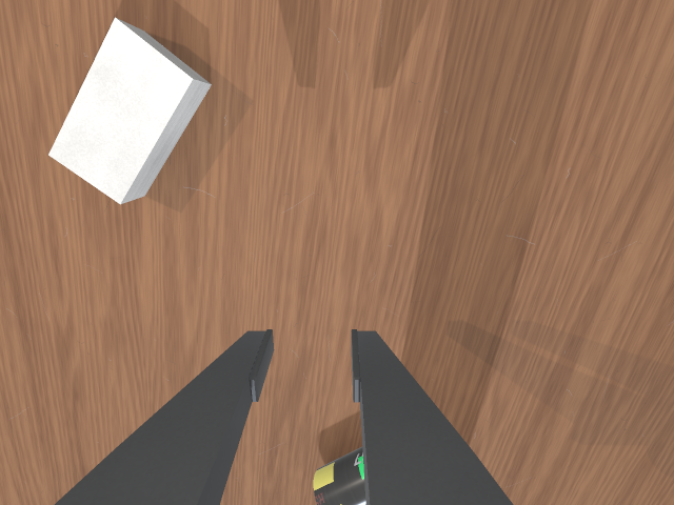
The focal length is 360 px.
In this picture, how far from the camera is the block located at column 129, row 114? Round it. Around 6 in
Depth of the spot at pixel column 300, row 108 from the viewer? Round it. Around 7 in
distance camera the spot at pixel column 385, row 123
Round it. Around 7 in
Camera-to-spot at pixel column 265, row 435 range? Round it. Around 9 in
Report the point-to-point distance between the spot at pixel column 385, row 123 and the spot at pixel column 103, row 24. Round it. Around 5 in
